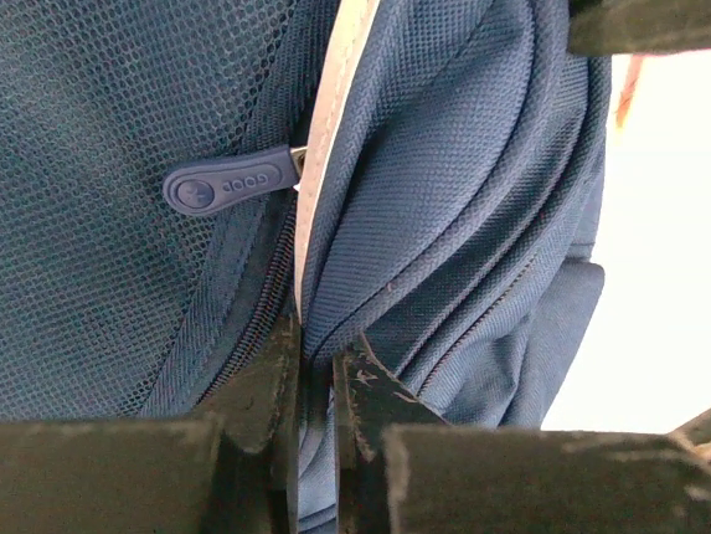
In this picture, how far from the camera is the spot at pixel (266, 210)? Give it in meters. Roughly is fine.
0.12 meters

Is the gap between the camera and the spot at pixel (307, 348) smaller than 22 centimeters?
yes

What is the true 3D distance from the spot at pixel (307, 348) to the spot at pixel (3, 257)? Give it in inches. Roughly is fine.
3 inches

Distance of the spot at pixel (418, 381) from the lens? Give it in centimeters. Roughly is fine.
14 centimeters

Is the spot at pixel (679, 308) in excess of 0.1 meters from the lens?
yes

